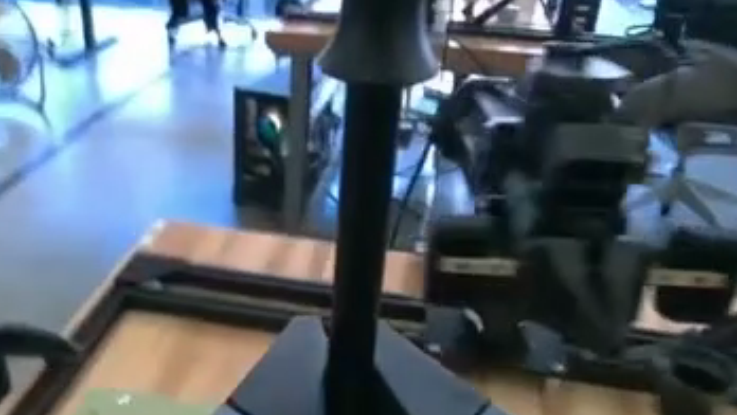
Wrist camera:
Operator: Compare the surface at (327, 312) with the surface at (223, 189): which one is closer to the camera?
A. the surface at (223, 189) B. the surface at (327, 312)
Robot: B
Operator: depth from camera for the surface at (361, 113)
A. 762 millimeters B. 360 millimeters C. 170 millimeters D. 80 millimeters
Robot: D
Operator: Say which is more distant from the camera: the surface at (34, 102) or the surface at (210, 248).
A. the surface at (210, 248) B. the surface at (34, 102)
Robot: B
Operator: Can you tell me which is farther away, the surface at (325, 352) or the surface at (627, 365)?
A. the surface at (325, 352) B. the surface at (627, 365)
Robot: B
